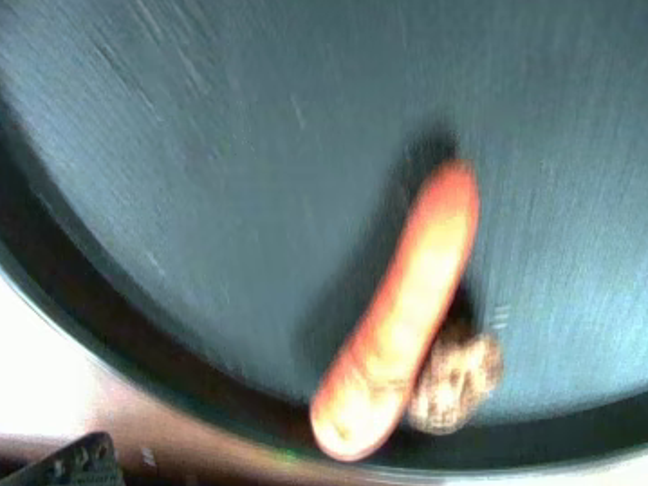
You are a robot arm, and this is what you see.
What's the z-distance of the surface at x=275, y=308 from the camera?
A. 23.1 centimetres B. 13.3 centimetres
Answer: A. 23.1 centimetres
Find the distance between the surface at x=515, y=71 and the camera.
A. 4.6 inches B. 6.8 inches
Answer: B. 6.8 inches
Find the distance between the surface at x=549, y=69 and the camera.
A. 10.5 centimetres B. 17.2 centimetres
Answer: B. 17.2 centimetres
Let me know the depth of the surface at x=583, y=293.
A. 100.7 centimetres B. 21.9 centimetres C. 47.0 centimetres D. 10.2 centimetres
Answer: B. 21.9 centimetres
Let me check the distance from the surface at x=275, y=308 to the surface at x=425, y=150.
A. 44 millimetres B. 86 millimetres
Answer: B. 86 millimetres
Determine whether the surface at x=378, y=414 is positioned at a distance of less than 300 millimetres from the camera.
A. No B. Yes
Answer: B. Yes
